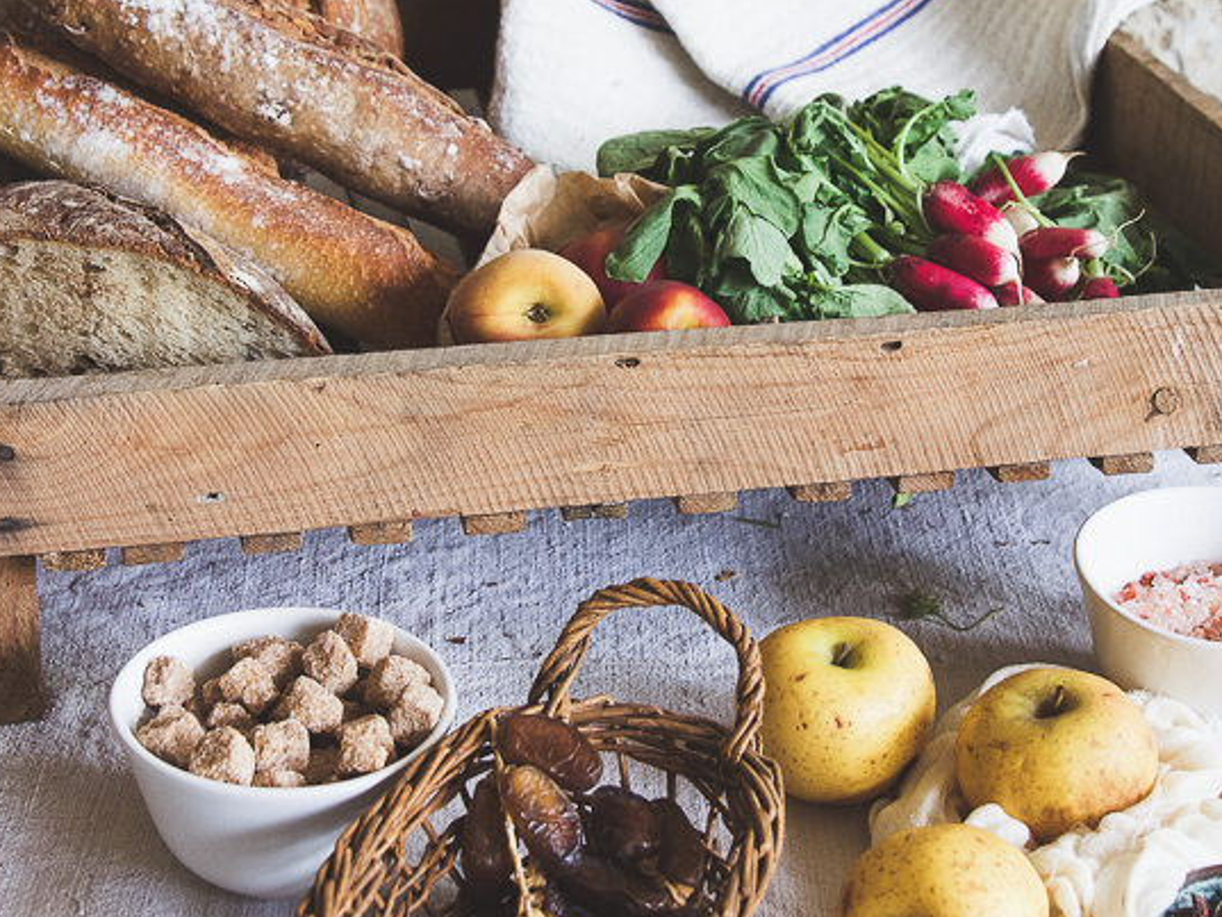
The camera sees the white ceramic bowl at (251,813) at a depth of 80.7 cm.
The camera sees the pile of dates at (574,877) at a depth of 75.5 cm.
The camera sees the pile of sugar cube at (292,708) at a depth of 83.4 cm.
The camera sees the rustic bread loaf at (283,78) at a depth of 107.3 cm.
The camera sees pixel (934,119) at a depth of 113.8 cm.
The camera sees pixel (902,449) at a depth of 94.2 cm.
